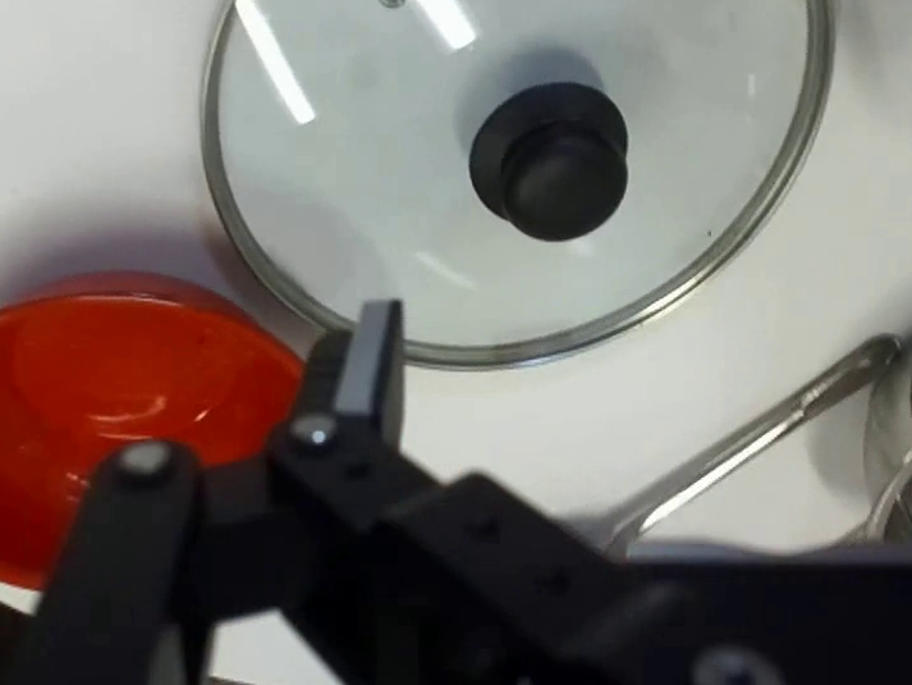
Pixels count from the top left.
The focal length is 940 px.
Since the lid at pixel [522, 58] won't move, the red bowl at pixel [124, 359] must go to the right in the image to meet it.
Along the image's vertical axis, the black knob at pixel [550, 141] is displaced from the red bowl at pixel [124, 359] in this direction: up.
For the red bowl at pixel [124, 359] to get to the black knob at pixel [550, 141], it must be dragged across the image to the right.
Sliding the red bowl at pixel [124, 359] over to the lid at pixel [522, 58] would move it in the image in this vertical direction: up.
